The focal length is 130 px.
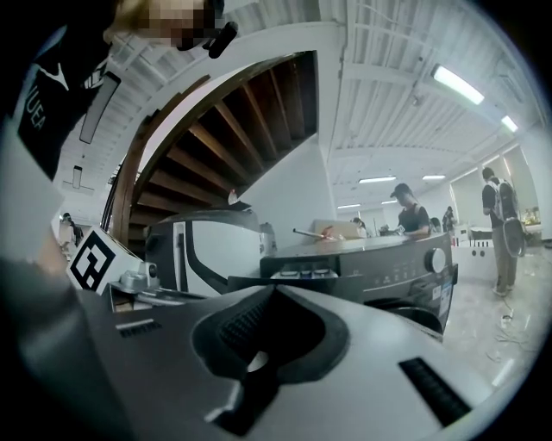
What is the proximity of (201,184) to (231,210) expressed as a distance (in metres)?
1.114

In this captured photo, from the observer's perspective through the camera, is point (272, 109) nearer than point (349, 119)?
Yes

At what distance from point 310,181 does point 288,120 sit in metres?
0.883

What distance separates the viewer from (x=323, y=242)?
3.295 feet

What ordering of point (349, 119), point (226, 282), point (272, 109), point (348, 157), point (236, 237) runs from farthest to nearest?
point (348, 157), point (349, 119), point (272, 109), point (236, 237), point (226, 282)

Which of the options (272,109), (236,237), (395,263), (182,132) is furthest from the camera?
(272,109)

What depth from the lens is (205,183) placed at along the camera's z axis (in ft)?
4.630

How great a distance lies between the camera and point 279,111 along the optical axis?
1155mm

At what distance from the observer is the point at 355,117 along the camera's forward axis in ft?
4.926

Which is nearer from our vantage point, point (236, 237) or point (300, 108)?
point (236, 237)

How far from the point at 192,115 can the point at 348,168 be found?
335.0cm

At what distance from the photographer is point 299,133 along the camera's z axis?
1.669 metres

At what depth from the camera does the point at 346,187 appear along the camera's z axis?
375.3 centimetres

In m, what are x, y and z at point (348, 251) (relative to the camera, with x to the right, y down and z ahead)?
(0.164, 0.072, 0.278)

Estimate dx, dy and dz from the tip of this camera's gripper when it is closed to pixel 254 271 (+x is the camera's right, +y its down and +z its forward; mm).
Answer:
(-103, 181, 469)

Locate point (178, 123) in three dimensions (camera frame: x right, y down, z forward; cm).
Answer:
(-81.2, -79.8, 75.1)

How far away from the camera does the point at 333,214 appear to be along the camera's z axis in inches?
67.60

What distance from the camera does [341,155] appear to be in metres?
2.288

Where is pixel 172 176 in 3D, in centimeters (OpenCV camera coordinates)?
(-105.7, -45.3, 105.1)

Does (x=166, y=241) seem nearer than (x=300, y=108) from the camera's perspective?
Yes

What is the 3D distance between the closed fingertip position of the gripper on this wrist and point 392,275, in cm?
31.9

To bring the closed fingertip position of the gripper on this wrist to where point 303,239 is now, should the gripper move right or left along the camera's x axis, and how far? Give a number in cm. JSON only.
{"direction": "right", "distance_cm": 35.1}

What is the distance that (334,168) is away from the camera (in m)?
2.930

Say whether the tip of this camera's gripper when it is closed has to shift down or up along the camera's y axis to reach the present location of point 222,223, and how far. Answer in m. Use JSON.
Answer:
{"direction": "up", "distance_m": 0.043}

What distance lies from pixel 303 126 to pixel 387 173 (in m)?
3.187

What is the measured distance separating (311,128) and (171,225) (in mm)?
2159

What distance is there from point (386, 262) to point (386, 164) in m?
3.839
